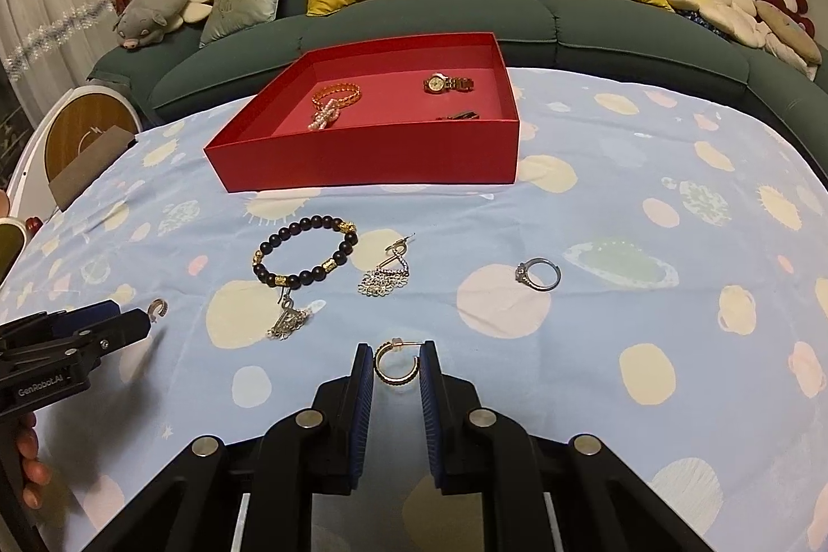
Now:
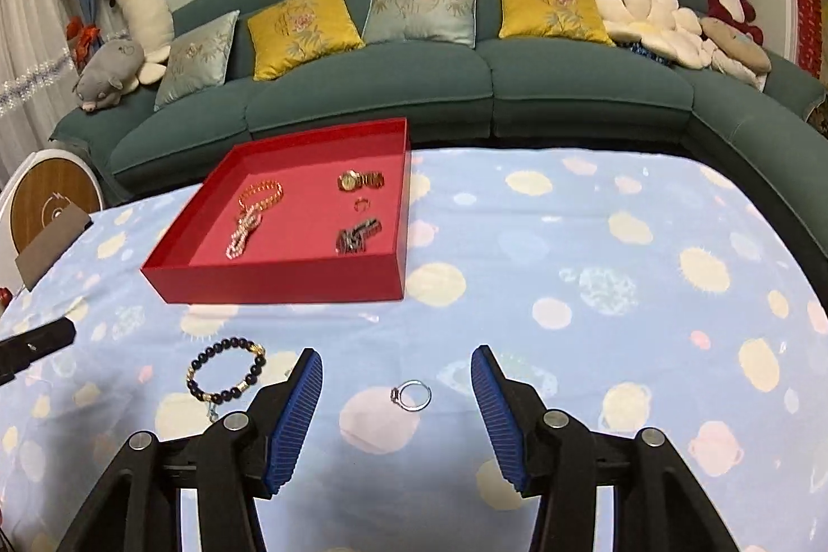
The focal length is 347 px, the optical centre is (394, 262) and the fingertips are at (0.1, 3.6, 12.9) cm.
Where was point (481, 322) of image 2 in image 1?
[598, 210]
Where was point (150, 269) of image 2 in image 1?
[217, 147]
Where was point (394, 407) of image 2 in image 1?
[520, 285]
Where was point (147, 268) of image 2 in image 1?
[213, 147]
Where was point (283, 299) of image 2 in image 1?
[376, 180]
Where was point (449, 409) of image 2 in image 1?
[583, 290]
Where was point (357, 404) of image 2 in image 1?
[476, 281]
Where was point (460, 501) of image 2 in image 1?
[604, 395]
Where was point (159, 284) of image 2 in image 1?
[223, 168]
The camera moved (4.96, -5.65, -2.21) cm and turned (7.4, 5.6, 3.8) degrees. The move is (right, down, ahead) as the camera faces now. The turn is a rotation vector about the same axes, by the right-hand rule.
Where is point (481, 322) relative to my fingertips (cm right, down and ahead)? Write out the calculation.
Match in image 1: (598, 210)
Lens distortion: too large to triangulate
Estimated depth ~ 23.0 cm
Right of the camera ~ 6.0 cm
Down from the camera ~ 4.1 cm
From the fingertips = (right, down, depth) - fingertips = (6.0, 4.1, 23.0) - (0.1, 3.6, 12.9) = (5.9, 0.5, 10.1) cm
Between the fingers? no
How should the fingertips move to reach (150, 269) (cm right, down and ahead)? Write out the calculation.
Match in image 1: (217, 147)
Lens distortion: too large to triangulate
Estimated depth ~ 25.2 cm
Right of the camera ~ -21.7 cm
Down from the camera ~ 0.6 cm
From the fingertips = (right, down, depth) - fingertips = (-21.7, 0.6, 25.2) - (0.1, 3.6, 12.9) = (-21.8, -3.0, 12.3) cm
Between the fingers? no
